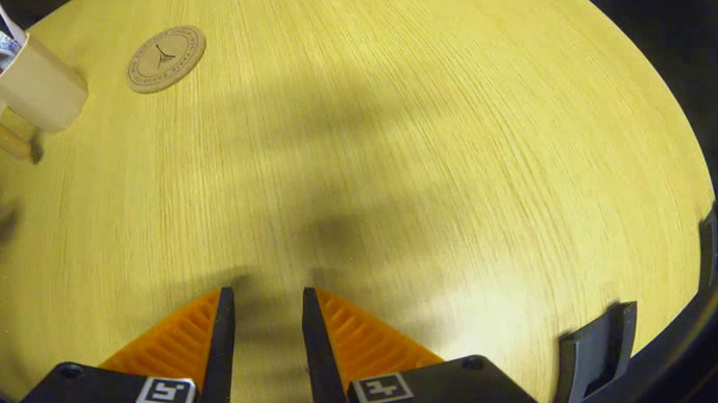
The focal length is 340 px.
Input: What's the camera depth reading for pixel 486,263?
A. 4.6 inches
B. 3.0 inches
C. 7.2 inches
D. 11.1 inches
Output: C
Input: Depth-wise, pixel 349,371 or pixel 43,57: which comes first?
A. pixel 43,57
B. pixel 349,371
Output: B
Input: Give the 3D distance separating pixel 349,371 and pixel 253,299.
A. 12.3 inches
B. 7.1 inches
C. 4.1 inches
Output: C
